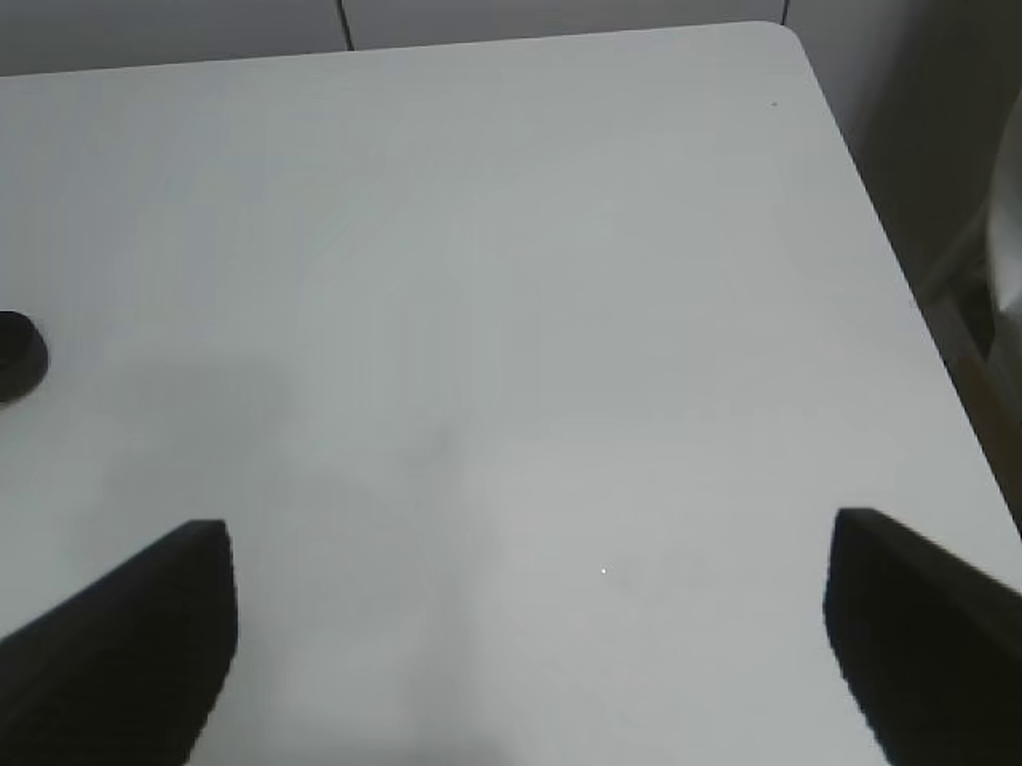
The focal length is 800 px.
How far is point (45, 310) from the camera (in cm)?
49.5
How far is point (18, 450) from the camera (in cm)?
44.2
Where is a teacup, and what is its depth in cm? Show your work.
Pixel: (18, 356)
Edges: (24, 315), (24, 396)
Span in pixels = 396 - 315 = 81 px
Physical span: about 4.7 cm
Distance = focal length * physical span / span in pixels = 800 * 4.7 / 81 = 46.4 cm
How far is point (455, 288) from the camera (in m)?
0.497
